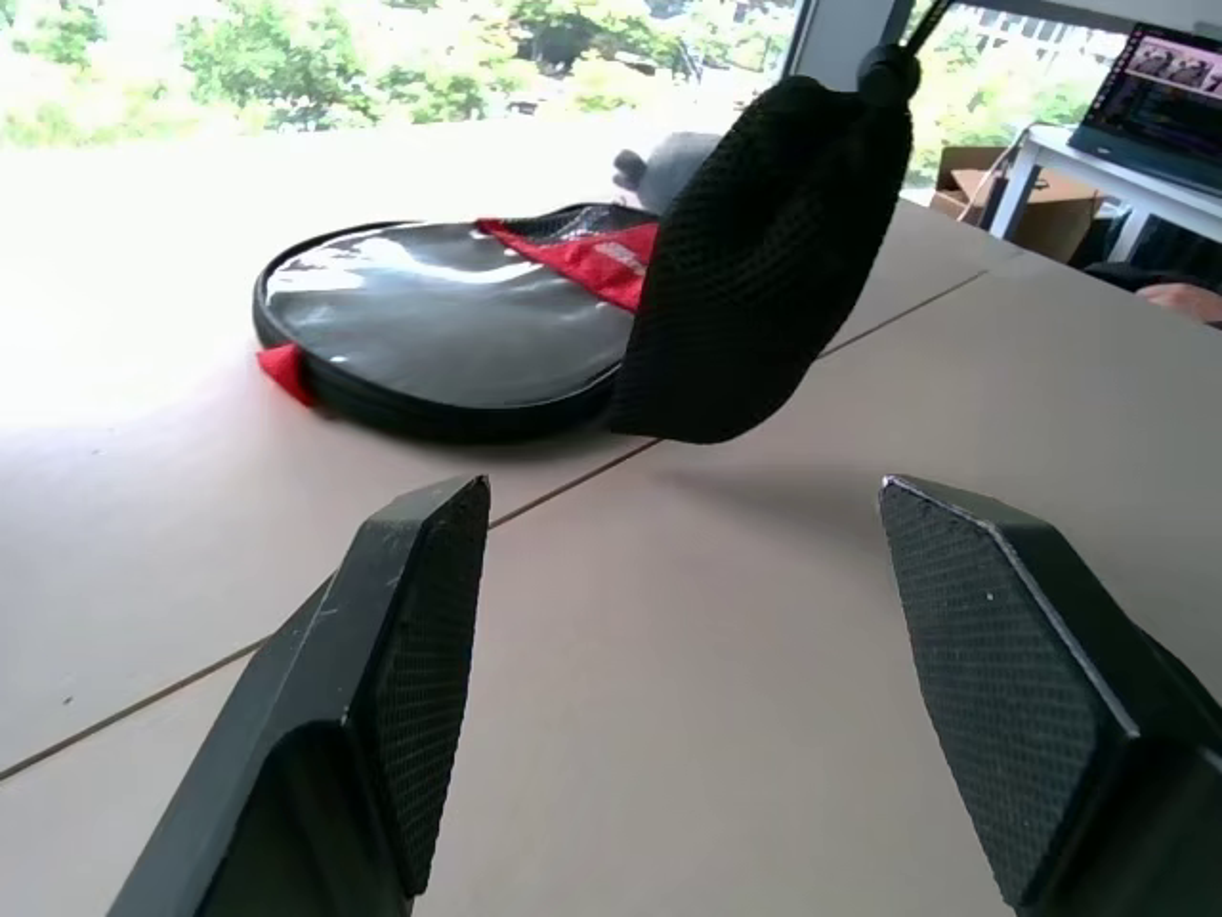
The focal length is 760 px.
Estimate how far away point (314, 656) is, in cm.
6.3
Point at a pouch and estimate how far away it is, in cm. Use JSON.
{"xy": [764, 268], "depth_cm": 21.5}
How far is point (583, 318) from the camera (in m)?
0.355
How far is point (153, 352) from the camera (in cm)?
30.3
